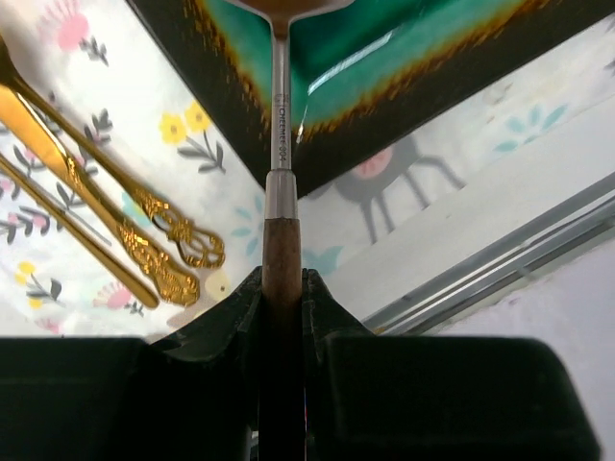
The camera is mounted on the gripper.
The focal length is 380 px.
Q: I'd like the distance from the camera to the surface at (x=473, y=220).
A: 0.234 m.
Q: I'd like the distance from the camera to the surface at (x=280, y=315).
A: 0.107 m.
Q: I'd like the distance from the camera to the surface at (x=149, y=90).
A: 0.185 m.
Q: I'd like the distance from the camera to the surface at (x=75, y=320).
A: 0.243 m.
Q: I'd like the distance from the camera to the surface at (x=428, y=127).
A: 0.204 m.
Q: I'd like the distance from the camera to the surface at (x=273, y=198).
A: 0.112 m.
